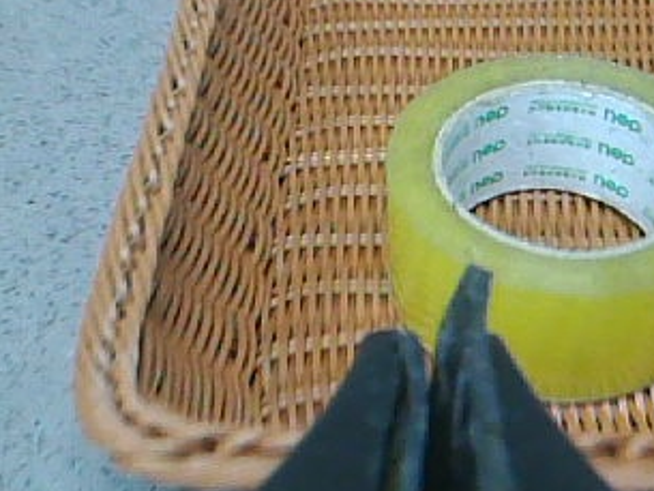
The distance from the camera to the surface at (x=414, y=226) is 297 mm.
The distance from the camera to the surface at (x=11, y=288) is 377 mm.
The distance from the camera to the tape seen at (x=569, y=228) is 363 mm.
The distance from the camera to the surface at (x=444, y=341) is 112 mm.
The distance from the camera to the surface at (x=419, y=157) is 315 mm.
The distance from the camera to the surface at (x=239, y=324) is 332 mm.
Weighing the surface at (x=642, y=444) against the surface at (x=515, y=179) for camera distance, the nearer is the surface at (x=642, y=444).
